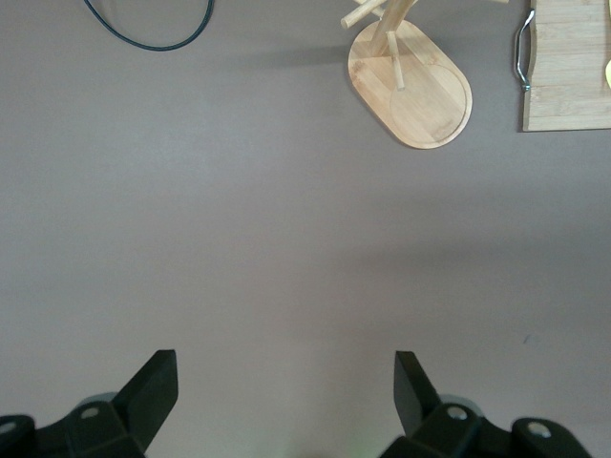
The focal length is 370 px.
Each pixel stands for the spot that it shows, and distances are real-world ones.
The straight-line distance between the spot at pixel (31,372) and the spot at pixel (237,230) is 476 millimeters.
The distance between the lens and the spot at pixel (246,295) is 647 millimeters.
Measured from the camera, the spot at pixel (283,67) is 581 millimeters away.
